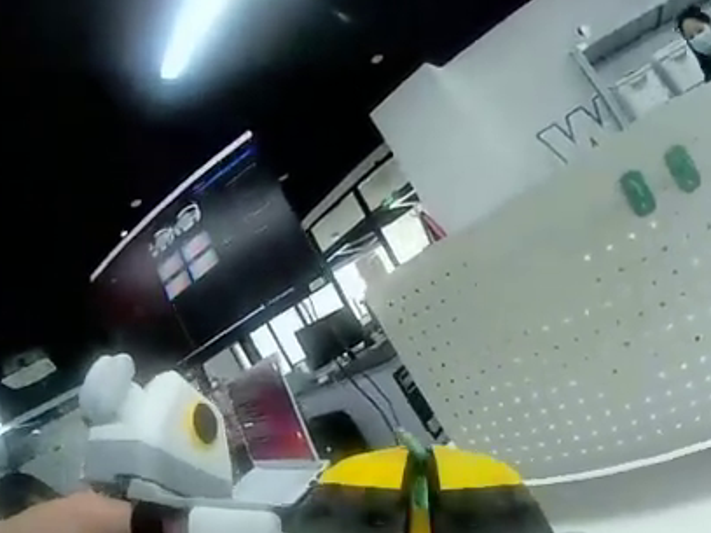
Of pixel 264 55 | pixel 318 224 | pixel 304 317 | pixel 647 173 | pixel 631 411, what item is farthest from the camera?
pixel 304 317

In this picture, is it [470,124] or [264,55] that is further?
[470,124]

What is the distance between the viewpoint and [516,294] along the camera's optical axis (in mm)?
370

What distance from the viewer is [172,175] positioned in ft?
8.77

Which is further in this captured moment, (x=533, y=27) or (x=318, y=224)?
(x=318, y=224)

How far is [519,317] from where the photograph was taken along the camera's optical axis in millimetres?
374

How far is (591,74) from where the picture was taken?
156.4 cm

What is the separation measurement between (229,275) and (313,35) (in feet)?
6.97

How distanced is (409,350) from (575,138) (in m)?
2.56

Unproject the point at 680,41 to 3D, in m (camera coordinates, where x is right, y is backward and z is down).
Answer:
(1.665, -1.110, -1.264)

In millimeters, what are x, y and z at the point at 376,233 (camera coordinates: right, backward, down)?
(254, -4504, -405)

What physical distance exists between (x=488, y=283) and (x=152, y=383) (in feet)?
1.12

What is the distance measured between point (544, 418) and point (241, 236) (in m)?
0.60

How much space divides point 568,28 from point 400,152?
1.76 meters

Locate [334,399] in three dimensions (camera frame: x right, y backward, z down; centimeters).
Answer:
(-18.1, -270.0, 100.8)

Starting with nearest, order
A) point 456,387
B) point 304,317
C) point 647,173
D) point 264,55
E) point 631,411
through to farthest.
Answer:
point 647,173
point 631,411
point 456,387
point 264,55
point 304,317

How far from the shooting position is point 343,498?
0.07 m

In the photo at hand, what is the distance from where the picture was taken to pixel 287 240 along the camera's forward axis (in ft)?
2.22

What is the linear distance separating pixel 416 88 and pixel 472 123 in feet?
1.96

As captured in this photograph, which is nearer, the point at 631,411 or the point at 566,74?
the point at 631,411

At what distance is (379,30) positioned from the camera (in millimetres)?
2293

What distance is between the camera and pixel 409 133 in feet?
9.72

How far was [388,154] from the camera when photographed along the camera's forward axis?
404.6cm
